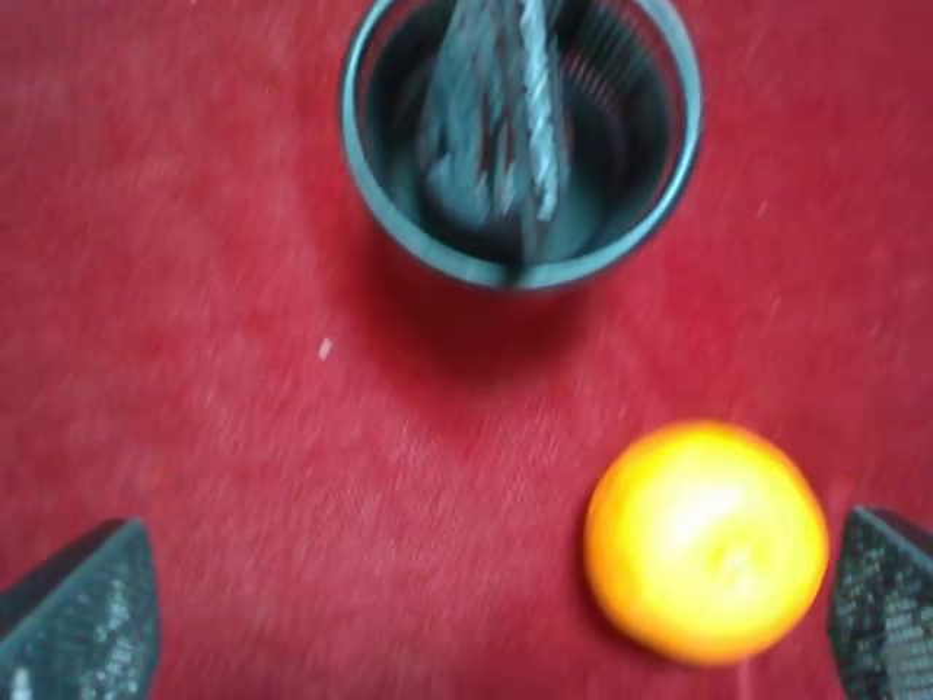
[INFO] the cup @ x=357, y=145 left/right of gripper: left
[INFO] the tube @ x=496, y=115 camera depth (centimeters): 20
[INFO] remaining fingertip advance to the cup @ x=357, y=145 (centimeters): 12
